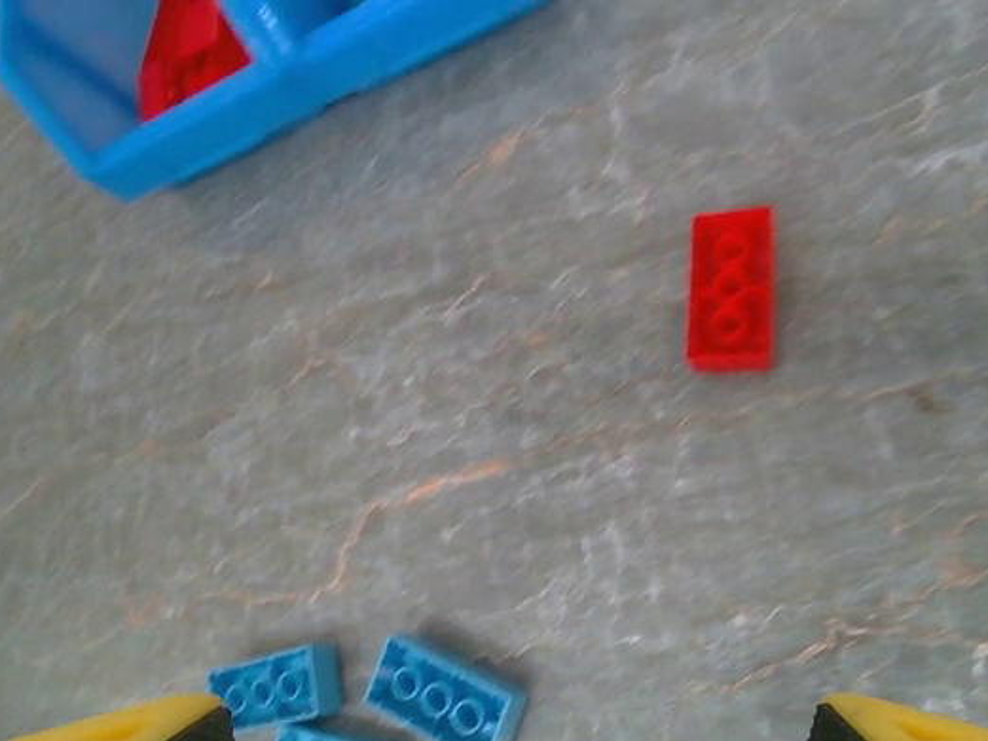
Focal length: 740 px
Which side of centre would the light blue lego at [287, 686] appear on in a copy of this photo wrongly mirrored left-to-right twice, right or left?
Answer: left
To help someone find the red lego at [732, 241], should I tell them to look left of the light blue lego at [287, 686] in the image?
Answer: no
